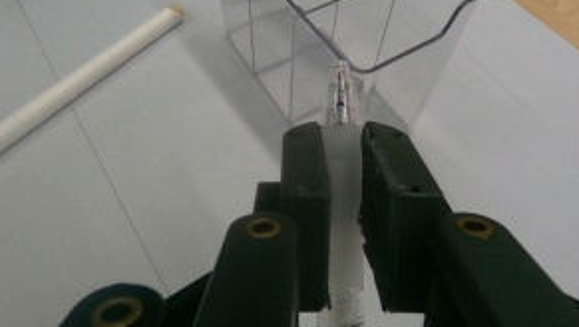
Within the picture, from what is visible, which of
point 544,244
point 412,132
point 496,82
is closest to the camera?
point 544,244

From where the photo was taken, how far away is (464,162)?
23.7 cm

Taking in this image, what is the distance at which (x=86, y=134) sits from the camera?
241mm

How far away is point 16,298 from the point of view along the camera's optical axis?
0.20 metres

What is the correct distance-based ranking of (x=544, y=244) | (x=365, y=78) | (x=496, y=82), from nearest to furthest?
(x=365, y=78)
(x=544, y=244)
(x=496, y=82)

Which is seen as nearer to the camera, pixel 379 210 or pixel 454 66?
pixel 379 210

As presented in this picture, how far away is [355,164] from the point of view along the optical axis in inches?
4.17

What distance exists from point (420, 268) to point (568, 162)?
0.693ft

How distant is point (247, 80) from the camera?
0.857ft

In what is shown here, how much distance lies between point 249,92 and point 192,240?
93mm

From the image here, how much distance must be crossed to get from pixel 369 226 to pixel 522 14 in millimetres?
280

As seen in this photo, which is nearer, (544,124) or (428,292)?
(428,292)

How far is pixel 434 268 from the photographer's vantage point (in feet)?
0.25

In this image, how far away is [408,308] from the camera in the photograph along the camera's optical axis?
8.0 cm

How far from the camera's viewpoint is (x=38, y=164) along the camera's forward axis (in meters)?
0.23

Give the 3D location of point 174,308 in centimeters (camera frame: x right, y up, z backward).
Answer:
(-1.7, -2.1, -6.6)

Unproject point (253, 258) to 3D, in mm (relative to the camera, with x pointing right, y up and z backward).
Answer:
(-5, -14, -67)

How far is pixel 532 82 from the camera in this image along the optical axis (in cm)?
26.7

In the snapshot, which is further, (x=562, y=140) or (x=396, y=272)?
(x=562, y=140)

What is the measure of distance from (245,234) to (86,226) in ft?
0.56

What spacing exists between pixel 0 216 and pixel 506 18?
0.33 metres

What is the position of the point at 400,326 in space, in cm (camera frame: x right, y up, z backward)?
(5.0, -7.3, -19.7)

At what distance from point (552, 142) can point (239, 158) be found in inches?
7.10
